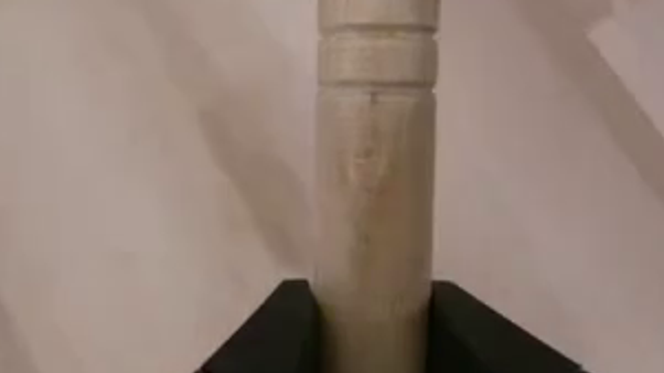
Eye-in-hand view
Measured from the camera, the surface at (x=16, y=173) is 0.296 m away.
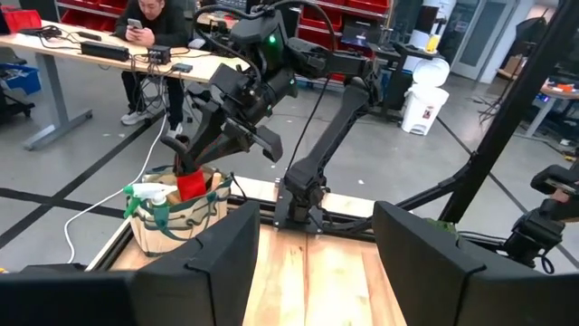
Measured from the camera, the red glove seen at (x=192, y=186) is 0.600 m away.
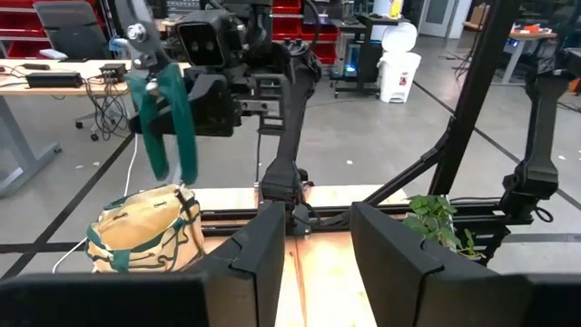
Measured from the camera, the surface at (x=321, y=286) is 0.593 m away.
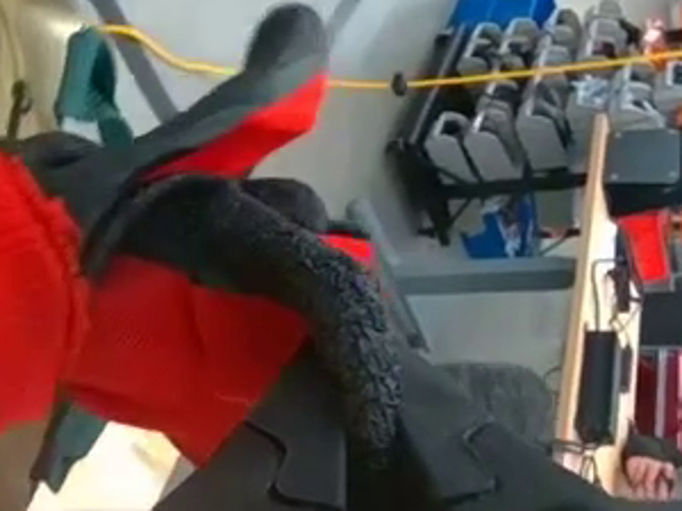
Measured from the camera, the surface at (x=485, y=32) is 3.138 m away.
